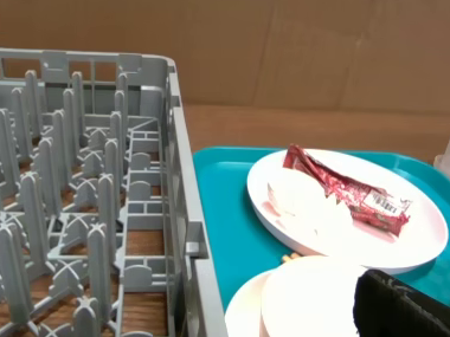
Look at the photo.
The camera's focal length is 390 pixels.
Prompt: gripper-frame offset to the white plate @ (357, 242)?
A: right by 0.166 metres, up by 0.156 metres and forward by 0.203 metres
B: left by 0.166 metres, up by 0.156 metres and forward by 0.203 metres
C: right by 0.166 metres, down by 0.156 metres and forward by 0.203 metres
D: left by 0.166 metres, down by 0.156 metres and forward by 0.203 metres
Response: C

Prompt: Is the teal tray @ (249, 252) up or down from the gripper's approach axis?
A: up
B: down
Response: B

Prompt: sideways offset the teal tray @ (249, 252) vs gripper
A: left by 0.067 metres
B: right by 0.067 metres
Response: B

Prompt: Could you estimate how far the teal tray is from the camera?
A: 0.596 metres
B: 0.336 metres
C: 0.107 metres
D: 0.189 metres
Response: B

